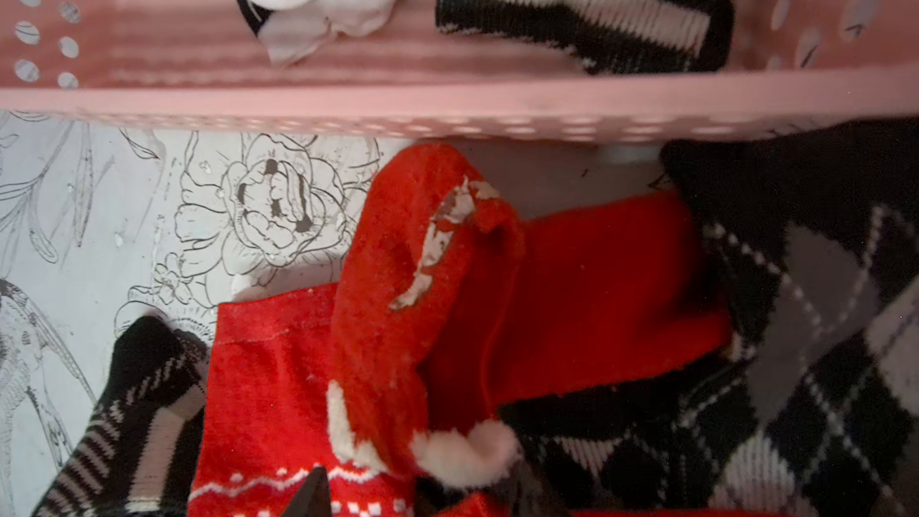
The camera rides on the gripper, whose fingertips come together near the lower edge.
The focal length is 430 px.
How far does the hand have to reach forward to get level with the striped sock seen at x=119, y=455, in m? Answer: 0.048 m
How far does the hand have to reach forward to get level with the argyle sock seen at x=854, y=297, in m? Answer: 0.017 m
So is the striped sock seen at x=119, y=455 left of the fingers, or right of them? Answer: Left
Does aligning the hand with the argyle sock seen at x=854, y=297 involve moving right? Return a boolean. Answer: True
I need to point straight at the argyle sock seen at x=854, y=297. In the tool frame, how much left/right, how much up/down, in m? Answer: 0.093 m right and 0.037 m up
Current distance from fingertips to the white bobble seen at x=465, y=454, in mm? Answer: 16 mm
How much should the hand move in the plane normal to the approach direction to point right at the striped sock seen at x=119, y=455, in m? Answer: 0.114 m left and 0.049 m down
